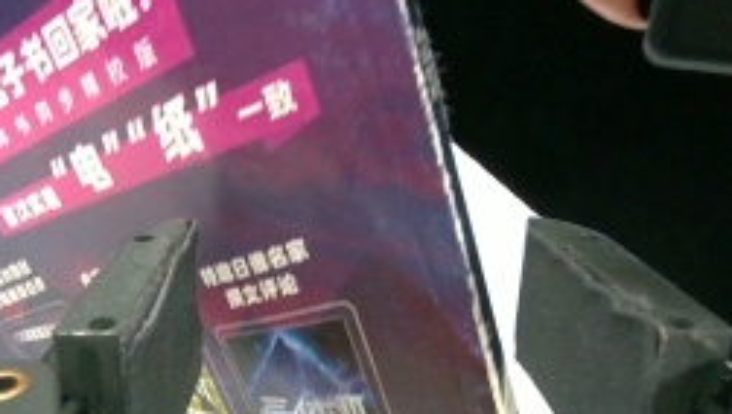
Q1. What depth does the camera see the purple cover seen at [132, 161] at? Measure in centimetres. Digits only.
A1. 13.3

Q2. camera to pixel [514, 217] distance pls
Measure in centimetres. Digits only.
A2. 48.0

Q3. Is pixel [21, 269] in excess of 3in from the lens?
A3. Yes

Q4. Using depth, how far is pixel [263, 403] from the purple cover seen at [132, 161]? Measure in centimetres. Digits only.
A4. 6.8

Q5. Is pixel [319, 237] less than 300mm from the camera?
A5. Yes

